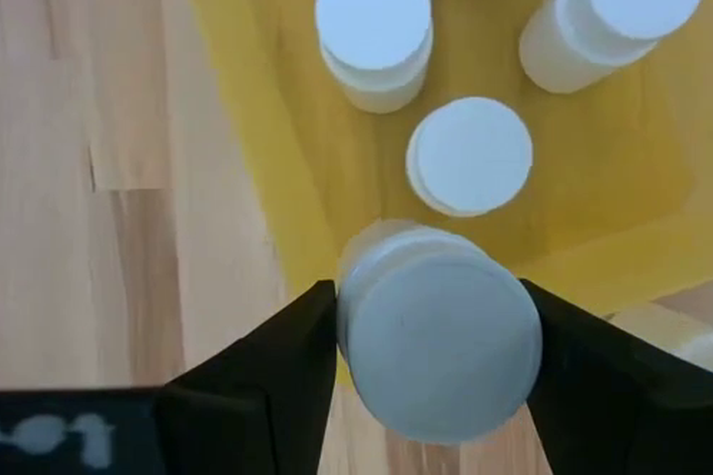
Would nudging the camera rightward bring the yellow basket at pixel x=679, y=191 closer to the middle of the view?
Yes.
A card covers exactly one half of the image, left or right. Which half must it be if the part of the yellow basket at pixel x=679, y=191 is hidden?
Right.
